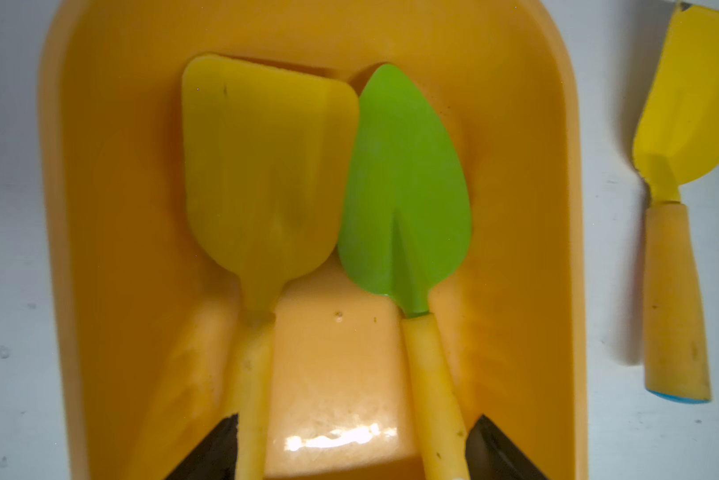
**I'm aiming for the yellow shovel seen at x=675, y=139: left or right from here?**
Confirmed: right.

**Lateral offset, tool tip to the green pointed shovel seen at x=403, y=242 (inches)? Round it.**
Should be 1 in to the right.

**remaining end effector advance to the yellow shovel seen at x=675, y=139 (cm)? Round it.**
I'd say 12 cm.

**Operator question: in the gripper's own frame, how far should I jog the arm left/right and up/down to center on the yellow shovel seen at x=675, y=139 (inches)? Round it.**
It's 7 in to the right and 3 in up.

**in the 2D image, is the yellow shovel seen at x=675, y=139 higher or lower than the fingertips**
The yellow shovel seen at x=675, y=139 is higher in the 2D image.

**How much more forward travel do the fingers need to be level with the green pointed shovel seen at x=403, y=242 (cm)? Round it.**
It's 7 cm.

